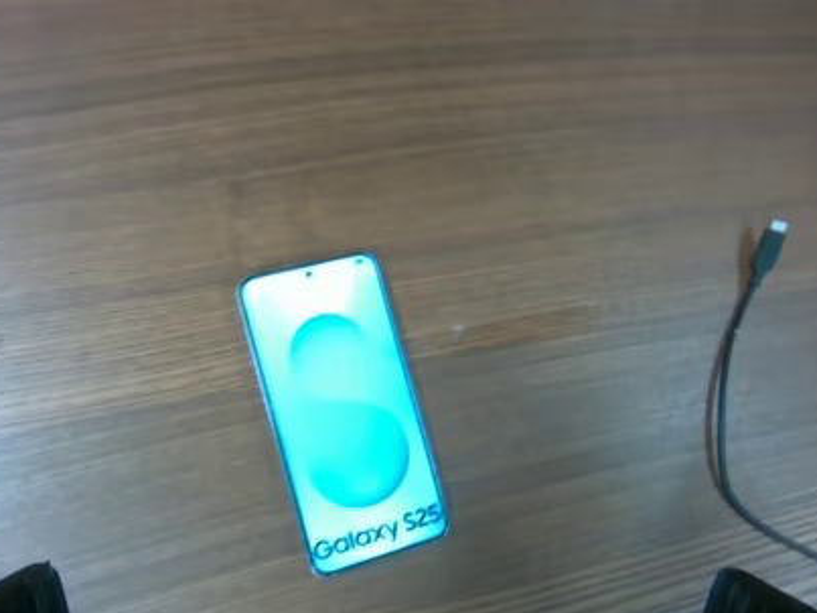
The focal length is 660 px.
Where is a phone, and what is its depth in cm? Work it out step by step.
Location: (345, 417)
Edges: (303, 266), (385, 553)
Apparent size = sqrt((385 - 303)**2 + (553 - 266)**2) = 298 px
Actual size ~ 14.3 cm
Depth = focal length * actual size / apparent size = 660 * 14.3 / 298 = 31.7 cm
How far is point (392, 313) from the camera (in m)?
0.33
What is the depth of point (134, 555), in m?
0.29
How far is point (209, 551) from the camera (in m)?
0.30
